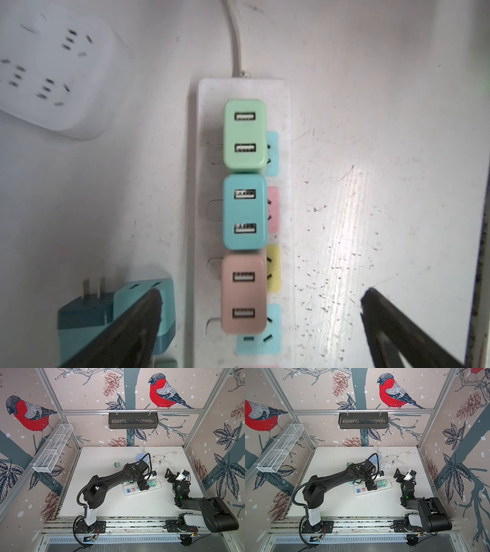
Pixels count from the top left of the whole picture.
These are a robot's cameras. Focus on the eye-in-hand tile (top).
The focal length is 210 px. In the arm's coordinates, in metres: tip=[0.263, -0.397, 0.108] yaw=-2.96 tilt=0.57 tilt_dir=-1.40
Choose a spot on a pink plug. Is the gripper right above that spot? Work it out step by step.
Pink plug: pixel (244, 294)
Spot straight below the gripper: (259, 281)
Error right in the image: about -0.008 m
Error up in the image: about -0.007 m
Image right, in the arm's axes = (cos(yaw), sin(yaw)) = (cos(-2.96), sin(-2.96)) = (-0.984, -0.181)
Image up, in the arm's axes = (-sin(yaw), cos(yaw)) = (0.181, -0.984)
Move = error right * image right + error up * image up = -0.008 * (-0.984, -0.181) + (-0.007) * (0.181, -0.984) = (0.007, 0.008) m
Target = tip + move = (0.263, -0.397) + (0.007, 0.008) = (0.270, -0.389) m
Distance to move = sqrt(0.007^2 + 0.008^2) = 0.011 m
Lined up (within 0.02 m)? 0.011 < 0.02, so yes
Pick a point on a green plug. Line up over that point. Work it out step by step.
Green plug: pixel (244, 137)
Spot straight below the gripper: (259, 281)
Error right in the image: about -0.009 m
Error up in the image: about 0.077 m
Image right, in the arm's axes = (cos(yaw), sin(yaw)) = (cos(-2.96), sin(-2.96)) = (-0.984, -0.181)
Image up, in the arm's axes = (-sin(yaw), cos(yaw)) = (0.181, -0.984)
Move = error right * image right + error up * image up = -0.009 * (-0.984, -0.181) + 0.077 * (0.181, -0.984) = (0.023, -0.074) m
Target = tip + move = (0.263, -0.397) + (0.023, -0.074) = (0.286, -0.471) m
Distance to move = sqrt(0.023^2 + (-0.074)^2) = 0.077 m
Already lined up (within 0.02 m)? 0.077 >= 0.02, so no
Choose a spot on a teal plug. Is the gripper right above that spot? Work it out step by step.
Teal plug: pixel (245, 216)
Spot straight below the gripper: (259, 281)
Error right in the image: about -0.008 m
Error up in the image: about 0.034 m
Image right, in the arm's axes = (cos(yaw), sin(yaw)) = (cos(-2.96), sin(-2.96)) = (-0.984, -0.181)
Image up, in the arm's axes = (-sin(yaw), cos(yaw)) = (0.181, -0.984)
Move = error right * image right + error up * image up = -0.008 * (-0.984, -0.181) + 0.034 * (0.181, -0.984) = (0.014, -0.032) m
Target = tip + move = (0.263, -0.397) + (0.014, -0.032) = (0.277, -0.429) m
Distance to move = sqrt(0.014^2 + (-0.032)^2) = 0.035 m
Lined up (within 0.02 m)? 0.035 >= 0.02, so no
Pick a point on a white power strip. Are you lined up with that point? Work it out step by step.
White power strip: pixel (282, 104)
Spot straight below the gripper: (259, 281)
Error right in the image: about 0.019 m
Error up in the image: about 0.115 m
Image right, in the arm's axes = (cos(yaw), sin(yaw)) = (cos(-2.96), sin(-2.96)) = (-0.984, -0.181)
Image up, in the arm's axes = (-sin(yaw), cos(yaw)) = (0.181, -0.984)
Move = error right * image right + error up * image up = 0.019 * (-0.984, -0.181) + 0.115 * (0.181, -0.984) = (0.002, -0.117) m
Target = tip + move = (0.263, -0.397) + (0.002, -0.117) = (0.265, -0.514) m
Distance to move = sqrt(0.002^2 + (-0.117)^2) = 0.117 m
Lined up (within 0.02 m)? 0.117 >= 0.02, so no
